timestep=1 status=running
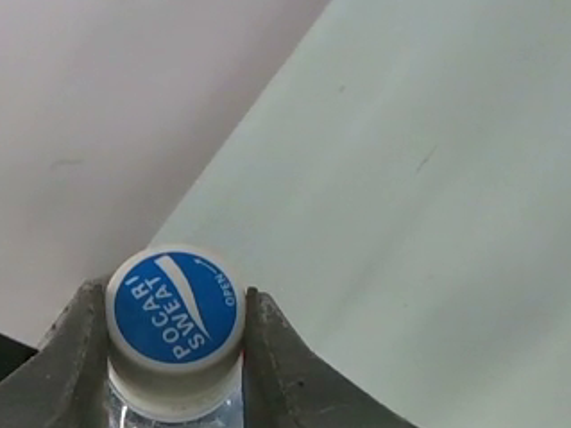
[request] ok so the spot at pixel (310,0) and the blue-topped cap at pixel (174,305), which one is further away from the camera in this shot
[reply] the spot at pixel (310,0)
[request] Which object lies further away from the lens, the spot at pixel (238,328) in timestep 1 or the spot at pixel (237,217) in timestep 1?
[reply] the spot at pixel (237,217) in timestep 1
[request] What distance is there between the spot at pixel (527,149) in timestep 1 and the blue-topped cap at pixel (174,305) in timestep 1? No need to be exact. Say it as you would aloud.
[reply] four hundred forty-six millimetres
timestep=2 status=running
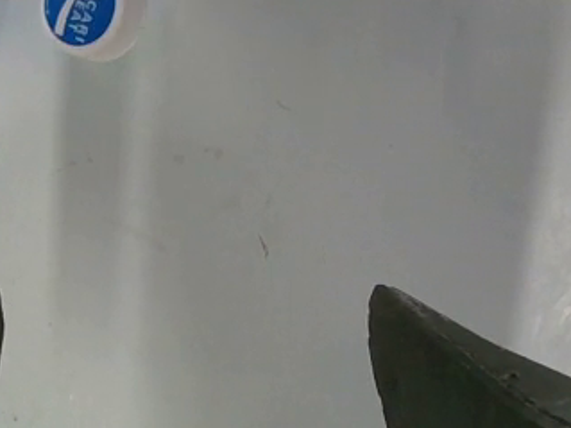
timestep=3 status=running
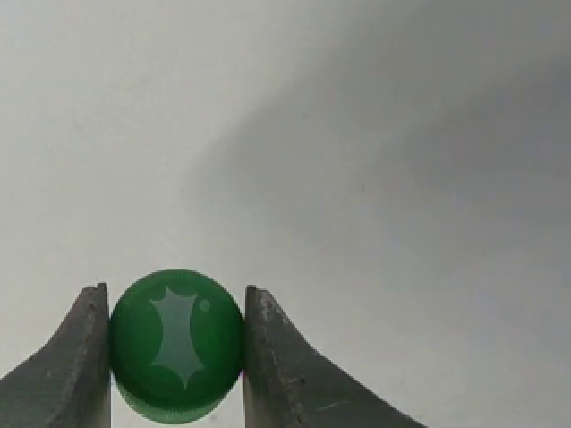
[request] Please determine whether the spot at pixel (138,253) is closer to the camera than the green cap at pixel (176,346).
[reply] no
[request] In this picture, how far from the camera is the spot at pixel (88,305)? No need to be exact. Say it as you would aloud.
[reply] one hundred twenty-seven millimetres
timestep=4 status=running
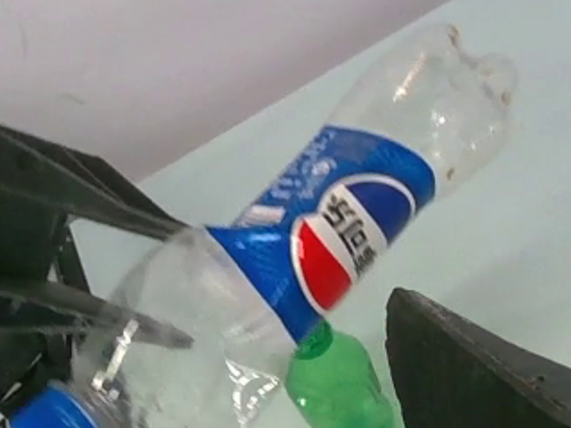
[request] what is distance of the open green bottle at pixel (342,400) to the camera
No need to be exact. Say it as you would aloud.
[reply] four hundred seventy-five millimetres
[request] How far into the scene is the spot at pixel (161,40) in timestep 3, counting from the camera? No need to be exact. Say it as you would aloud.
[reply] one hundred ninety-five millimetres
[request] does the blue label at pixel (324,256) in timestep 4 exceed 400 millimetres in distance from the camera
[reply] no
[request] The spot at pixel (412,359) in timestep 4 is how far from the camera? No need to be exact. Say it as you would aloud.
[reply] one hundred thirty-six millimetres
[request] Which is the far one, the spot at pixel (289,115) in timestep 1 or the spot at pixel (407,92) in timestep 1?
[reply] the spot at pixel (289,115) in timestep 1
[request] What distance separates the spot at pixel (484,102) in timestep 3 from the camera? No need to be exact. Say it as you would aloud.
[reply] one hundred sixty-six millimetres
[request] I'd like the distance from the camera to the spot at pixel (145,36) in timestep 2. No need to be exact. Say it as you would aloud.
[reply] two hundred fourteen millimetres
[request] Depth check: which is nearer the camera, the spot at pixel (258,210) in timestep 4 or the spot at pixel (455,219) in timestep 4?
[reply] the spot at pixel (258,210) in timestep 4
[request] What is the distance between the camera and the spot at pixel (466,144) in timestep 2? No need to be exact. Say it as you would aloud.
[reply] one hundred ninety-five millimetres
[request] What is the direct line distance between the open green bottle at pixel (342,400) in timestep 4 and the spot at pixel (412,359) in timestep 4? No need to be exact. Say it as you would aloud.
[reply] three hundred fifty-two millimetres
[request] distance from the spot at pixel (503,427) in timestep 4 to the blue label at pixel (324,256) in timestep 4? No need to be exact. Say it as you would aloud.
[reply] one hundred forty-five millimetres
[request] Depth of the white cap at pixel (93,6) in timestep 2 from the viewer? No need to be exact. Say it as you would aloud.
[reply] two hundred four millimetres
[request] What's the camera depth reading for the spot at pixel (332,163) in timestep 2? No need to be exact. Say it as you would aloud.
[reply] two hundred four millimetres
